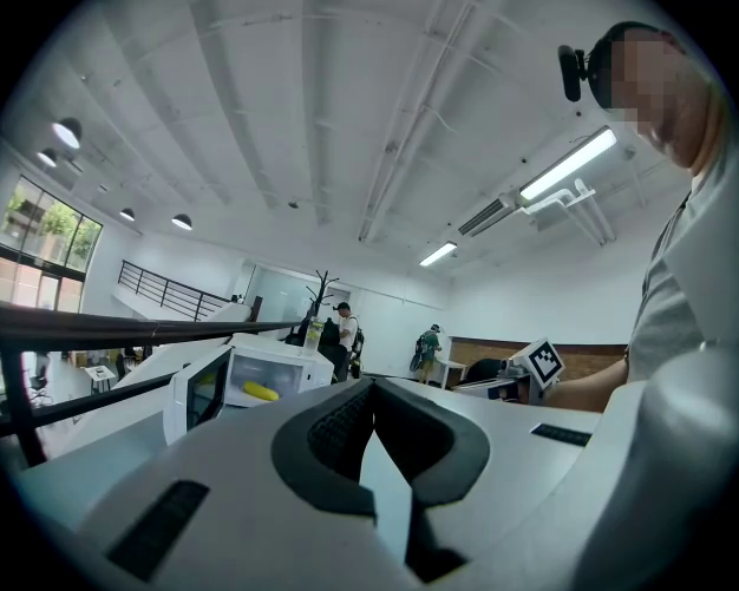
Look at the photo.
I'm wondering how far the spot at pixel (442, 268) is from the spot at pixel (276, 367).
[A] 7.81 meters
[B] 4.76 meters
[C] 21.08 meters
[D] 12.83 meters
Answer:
[B] 4.76 meters
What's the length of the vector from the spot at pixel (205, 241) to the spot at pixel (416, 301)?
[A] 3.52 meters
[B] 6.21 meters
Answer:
[B] 6.21 meters
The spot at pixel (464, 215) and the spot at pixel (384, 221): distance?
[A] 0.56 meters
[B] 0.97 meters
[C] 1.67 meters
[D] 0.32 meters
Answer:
[C] 1.67 meters
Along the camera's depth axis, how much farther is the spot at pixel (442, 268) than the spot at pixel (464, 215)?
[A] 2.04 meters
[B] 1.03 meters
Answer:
[A] 2.04 meters
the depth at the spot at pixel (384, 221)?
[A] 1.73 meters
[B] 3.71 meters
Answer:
[B] 3.71 meters
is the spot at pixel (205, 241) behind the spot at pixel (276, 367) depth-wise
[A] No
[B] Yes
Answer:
[B] Yes
